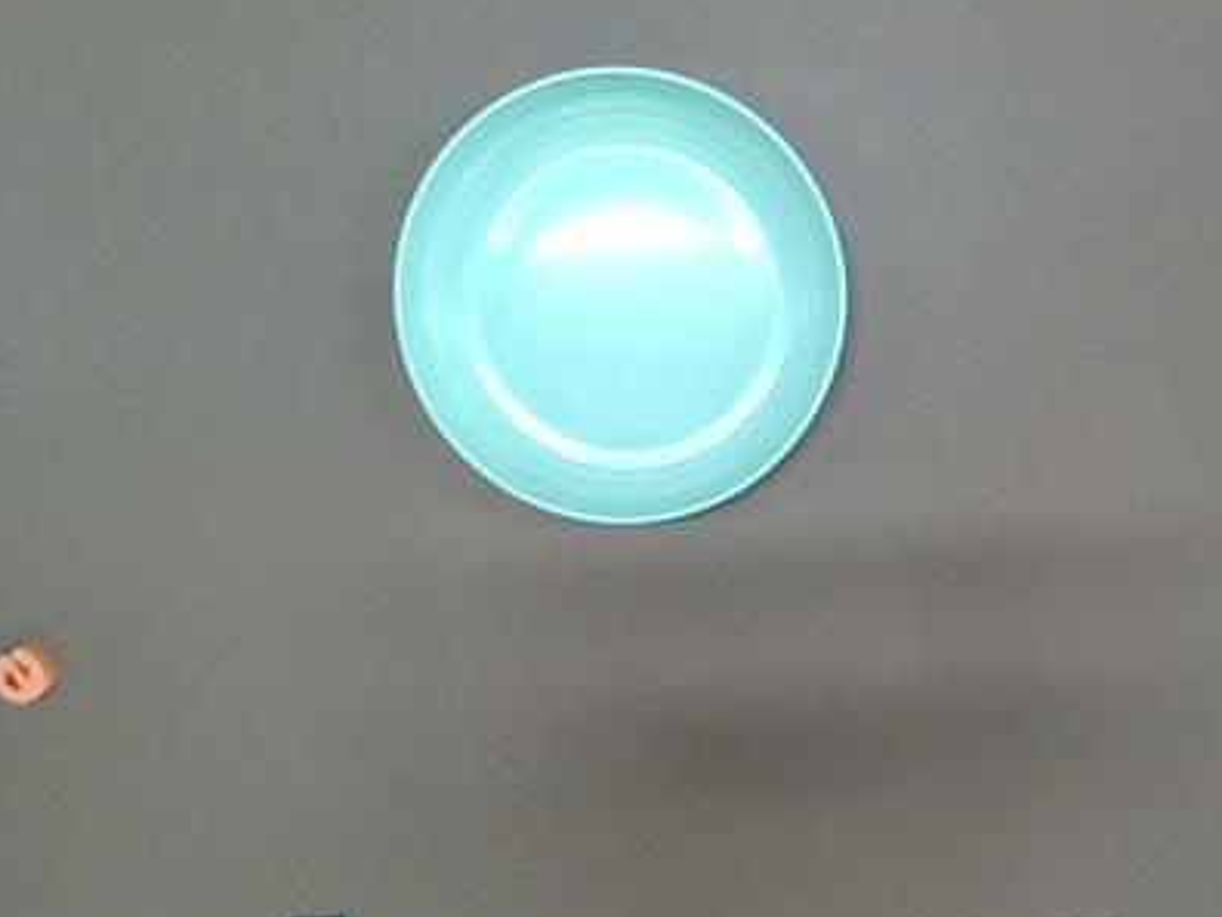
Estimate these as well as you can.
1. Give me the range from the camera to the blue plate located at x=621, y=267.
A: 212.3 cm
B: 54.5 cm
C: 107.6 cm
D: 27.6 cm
B: 54.5 cm
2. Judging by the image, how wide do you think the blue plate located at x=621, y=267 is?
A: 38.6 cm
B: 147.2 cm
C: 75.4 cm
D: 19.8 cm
D: 19.8 cm
